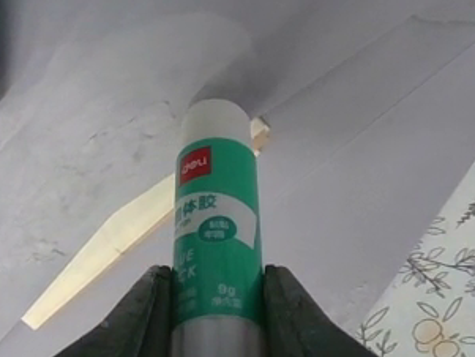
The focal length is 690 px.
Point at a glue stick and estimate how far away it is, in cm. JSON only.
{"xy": [218, 345], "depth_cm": 12.4}
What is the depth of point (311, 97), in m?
0.18
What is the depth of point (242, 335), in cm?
12.6
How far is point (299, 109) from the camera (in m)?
0.18
